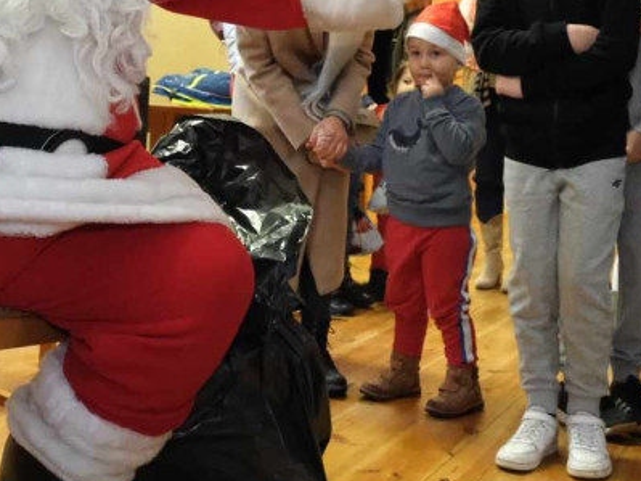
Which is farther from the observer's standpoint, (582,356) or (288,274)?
(582,356)

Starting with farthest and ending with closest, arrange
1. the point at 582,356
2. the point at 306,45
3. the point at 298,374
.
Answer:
the point at 306,45
the point at 582,356
the point at 298,374

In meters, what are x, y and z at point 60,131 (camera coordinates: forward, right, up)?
(1.31, -0.33, 0.14)

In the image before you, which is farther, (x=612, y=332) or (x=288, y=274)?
(x=612, y=332)

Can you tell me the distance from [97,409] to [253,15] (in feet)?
2.05

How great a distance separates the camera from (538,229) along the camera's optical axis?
6.95 feet

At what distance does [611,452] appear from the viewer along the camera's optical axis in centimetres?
222

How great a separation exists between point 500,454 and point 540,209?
50cm

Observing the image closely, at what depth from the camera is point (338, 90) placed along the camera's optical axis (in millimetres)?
2460

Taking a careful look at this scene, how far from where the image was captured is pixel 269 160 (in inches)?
75.3

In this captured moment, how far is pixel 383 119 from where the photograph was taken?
103 inches

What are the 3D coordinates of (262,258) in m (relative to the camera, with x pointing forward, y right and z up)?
(1.76, -0.10, -0.03)

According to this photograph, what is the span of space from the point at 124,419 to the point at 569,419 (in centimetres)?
111

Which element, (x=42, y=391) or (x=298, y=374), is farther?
(x=298, y=374)

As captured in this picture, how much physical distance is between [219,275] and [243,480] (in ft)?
1.41

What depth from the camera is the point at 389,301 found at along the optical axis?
261 centimetres

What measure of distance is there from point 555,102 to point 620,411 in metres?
0.72

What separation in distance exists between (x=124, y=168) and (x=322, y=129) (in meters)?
1.02

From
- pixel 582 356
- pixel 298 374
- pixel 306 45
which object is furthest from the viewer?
pixel 306 45

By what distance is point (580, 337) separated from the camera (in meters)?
2.11

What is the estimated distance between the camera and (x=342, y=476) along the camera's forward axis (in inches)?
79.7

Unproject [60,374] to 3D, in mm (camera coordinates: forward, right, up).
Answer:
(1392, -345, -173)

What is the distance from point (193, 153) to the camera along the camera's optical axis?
191 centimetres
